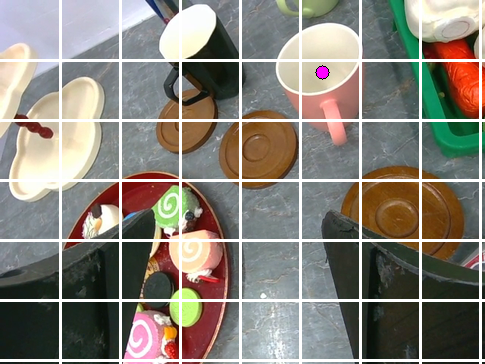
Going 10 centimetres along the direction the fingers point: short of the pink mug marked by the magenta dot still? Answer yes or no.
yes
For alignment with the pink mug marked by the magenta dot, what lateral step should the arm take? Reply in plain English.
For the pink mug marked by the magenta dot: 9.6 centimetres right.
